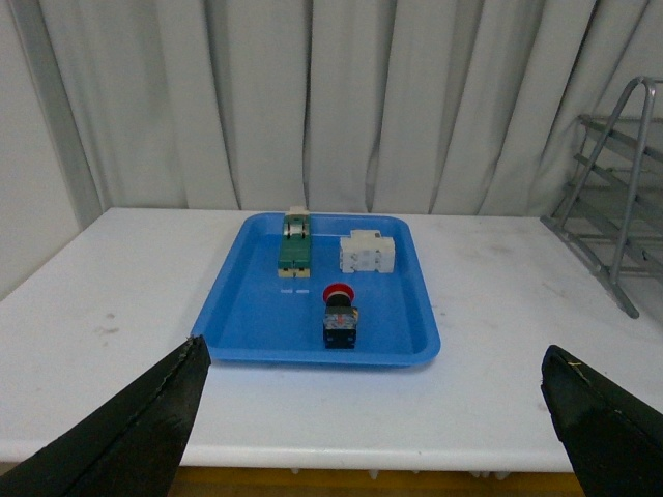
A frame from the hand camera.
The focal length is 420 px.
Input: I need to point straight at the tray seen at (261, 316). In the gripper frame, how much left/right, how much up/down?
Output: To line the gripper up with the tray seen at (261, 316) in its own frame, it should move 95 mm left and 255 mm down.
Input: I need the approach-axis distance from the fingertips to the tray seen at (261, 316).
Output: The tray seen at (261, 316) lies ahead of the gripper tips, along the gripper axis, by 331 mm.
